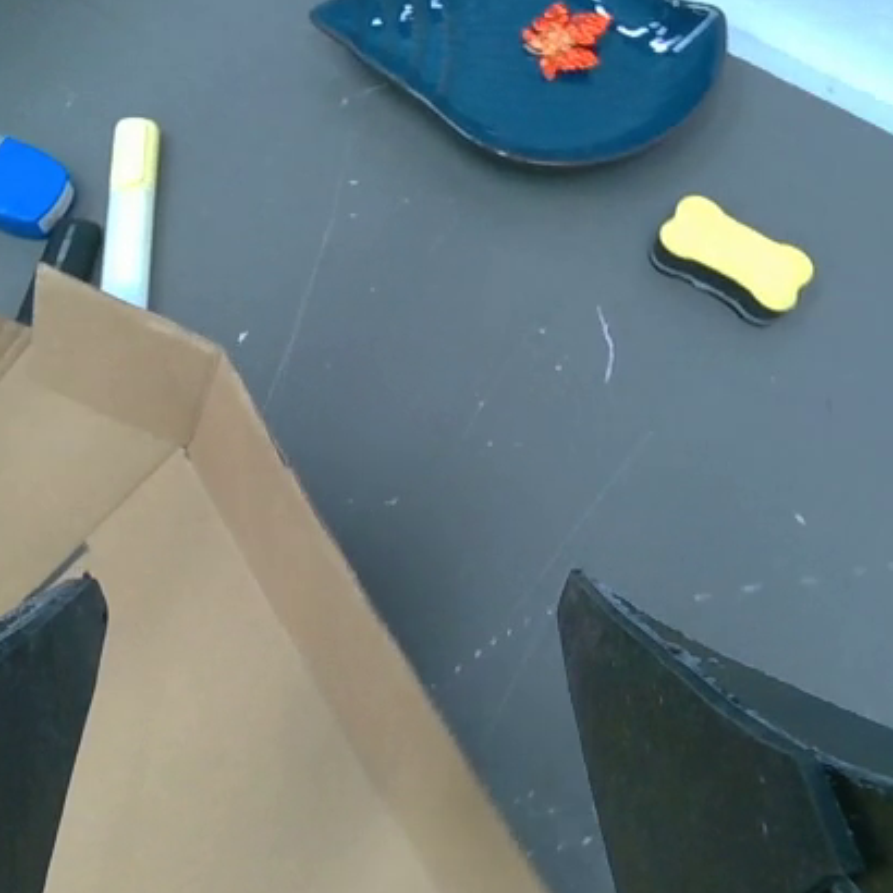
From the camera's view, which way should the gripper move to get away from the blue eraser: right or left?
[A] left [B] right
B
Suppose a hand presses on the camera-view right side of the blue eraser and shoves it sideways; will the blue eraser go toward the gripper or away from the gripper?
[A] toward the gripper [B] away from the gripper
B
